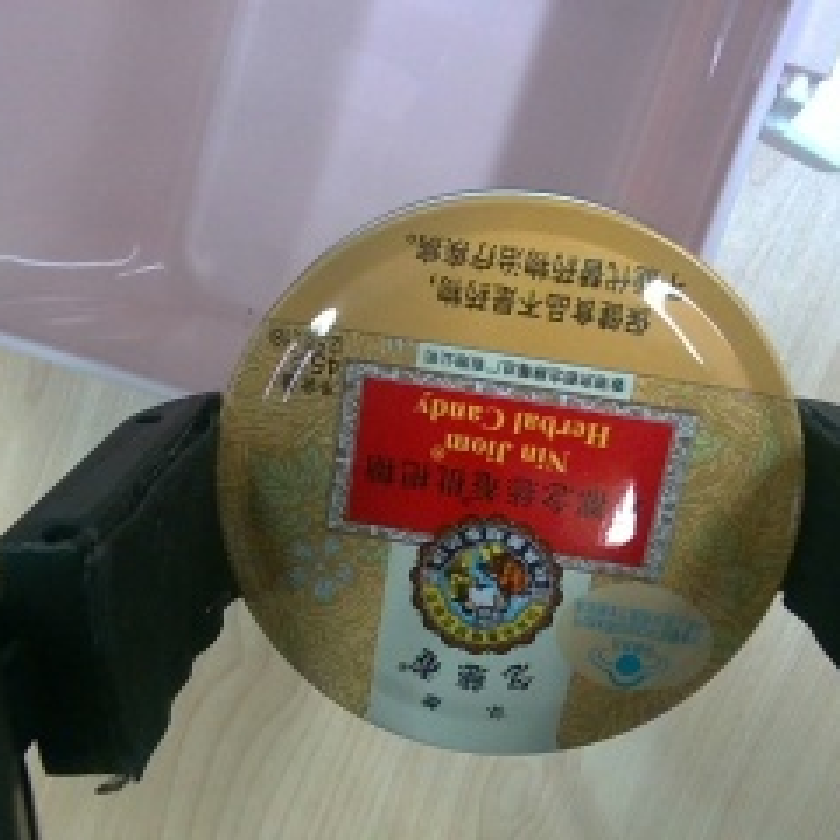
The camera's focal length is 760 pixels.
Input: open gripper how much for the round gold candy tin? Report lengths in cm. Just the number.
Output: 7
